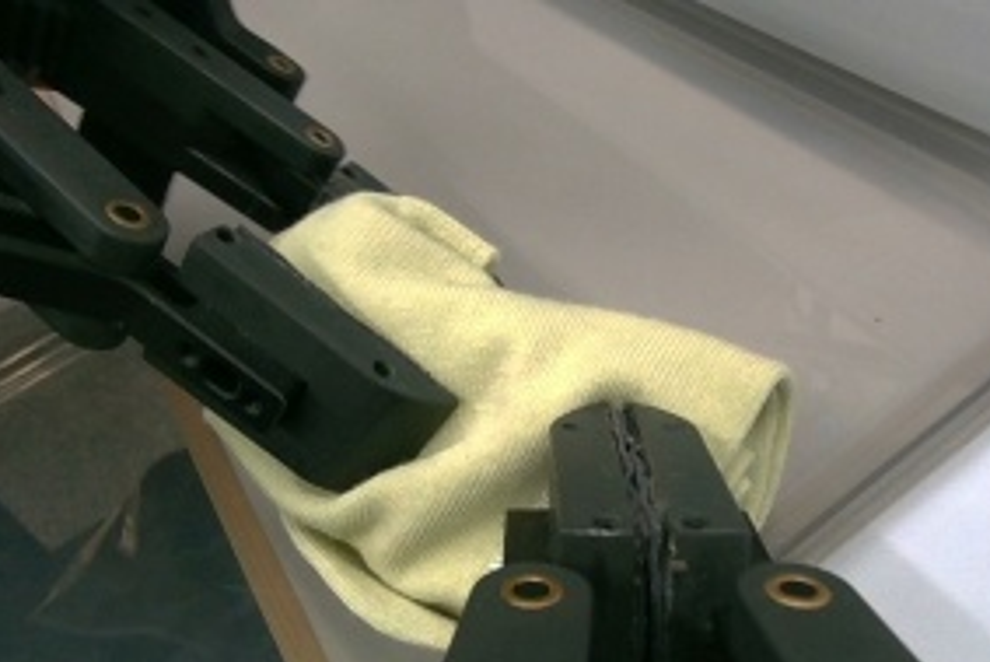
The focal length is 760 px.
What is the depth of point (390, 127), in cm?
21.4
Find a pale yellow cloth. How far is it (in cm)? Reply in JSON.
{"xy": [533, 359], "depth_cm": 9.2}
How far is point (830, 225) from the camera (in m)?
0.162
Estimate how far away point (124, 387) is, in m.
0.173
